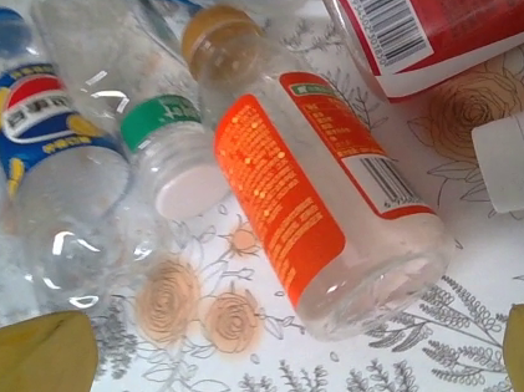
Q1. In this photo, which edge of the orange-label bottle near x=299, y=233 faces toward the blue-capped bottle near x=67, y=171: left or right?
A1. left

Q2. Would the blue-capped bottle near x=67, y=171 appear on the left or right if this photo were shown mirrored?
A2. right

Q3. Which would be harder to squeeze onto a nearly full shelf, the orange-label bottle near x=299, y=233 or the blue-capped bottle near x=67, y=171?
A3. the blue-capped bottle

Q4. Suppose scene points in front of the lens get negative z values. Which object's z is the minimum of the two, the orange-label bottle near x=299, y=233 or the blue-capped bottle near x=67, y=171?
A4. the blue-capped bottle

